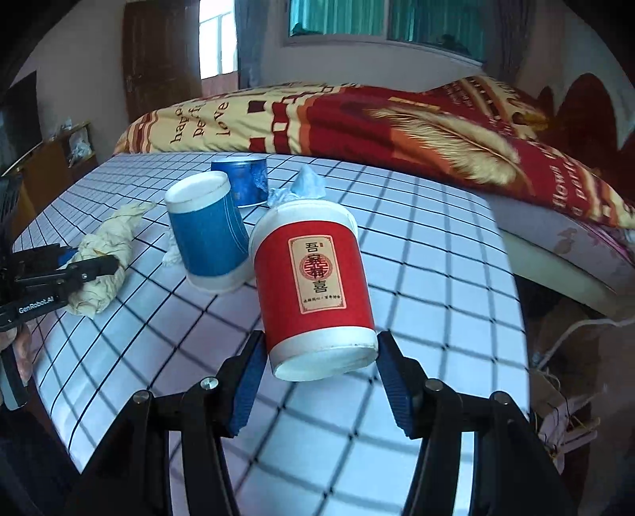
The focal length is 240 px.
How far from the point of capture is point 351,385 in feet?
0.46

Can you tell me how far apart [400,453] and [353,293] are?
99 mm

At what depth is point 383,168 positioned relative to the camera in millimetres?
389

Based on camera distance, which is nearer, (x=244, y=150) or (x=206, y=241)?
(x=206, y=241)

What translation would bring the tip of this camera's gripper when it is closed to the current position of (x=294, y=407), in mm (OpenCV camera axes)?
(-16, 43, 1)

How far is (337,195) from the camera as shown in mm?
307

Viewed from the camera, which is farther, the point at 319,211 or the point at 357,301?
the point at 319,211

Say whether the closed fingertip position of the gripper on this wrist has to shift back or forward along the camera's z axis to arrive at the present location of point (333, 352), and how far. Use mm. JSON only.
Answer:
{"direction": "back", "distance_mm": 37}

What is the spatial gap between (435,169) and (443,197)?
7.8 cm

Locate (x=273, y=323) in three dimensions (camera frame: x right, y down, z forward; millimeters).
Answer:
(-20, 21, 103)

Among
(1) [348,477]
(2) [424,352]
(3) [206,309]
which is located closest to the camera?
(1) [348,477]

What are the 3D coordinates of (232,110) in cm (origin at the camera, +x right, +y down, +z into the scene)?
(-20.0, -37.4, 44.1)

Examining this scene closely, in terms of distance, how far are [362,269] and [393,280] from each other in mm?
93

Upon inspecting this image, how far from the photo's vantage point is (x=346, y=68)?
131.7cm

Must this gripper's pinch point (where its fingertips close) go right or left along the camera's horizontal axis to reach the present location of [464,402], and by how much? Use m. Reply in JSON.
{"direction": "right", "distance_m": 0.049}

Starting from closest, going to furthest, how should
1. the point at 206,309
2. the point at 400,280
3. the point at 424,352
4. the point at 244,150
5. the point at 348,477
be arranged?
the point at 348,477, the point at 424,352, the point at 206,309, the point at 400,280, the point at 244,150

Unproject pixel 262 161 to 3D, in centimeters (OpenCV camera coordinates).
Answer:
(-6.7, -13.0, 25.6)

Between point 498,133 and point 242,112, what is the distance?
548 millimetres

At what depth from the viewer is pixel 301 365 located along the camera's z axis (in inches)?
3.89

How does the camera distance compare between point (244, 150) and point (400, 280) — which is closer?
point (400, 280)

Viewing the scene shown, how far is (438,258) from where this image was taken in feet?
0.73

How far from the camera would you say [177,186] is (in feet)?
0.52

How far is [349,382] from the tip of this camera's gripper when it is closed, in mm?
38

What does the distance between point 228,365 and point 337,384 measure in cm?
7.9

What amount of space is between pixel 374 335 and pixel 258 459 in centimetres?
9.8

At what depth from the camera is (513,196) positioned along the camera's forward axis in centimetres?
33.0

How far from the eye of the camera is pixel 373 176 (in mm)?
353
